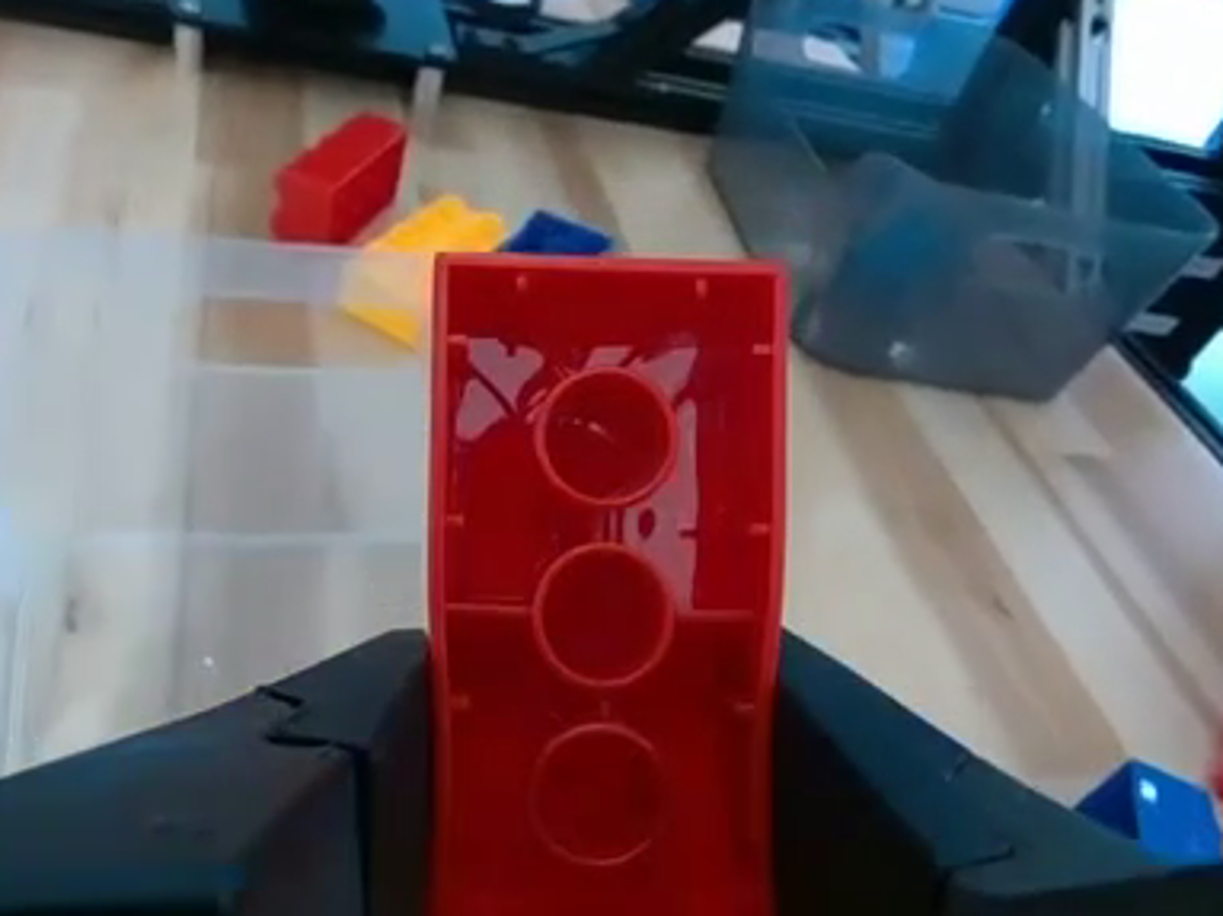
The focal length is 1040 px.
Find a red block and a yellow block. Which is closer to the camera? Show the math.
Red block: at (611, 355), depth ≈ 9.4 cm
Yellow block: at (442, 228), depth ≈ 36.1 cm
Depths: 9.4 < 36.1
Answer: red block
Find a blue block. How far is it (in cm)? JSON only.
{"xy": [1151, 802], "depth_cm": 23.4}
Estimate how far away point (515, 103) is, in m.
0.507
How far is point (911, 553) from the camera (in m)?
0.330
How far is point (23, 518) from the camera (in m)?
0.255
